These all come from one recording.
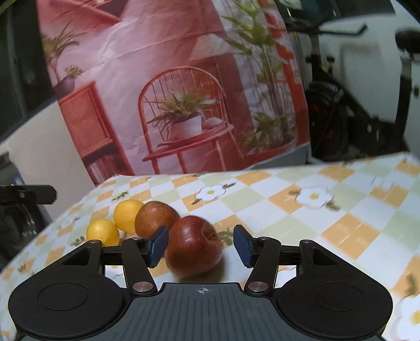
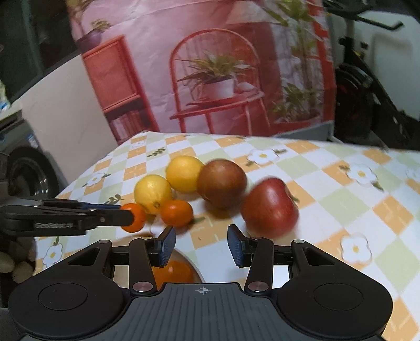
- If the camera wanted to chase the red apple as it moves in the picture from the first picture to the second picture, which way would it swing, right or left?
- Right
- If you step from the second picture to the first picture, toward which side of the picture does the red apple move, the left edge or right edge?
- Left edge
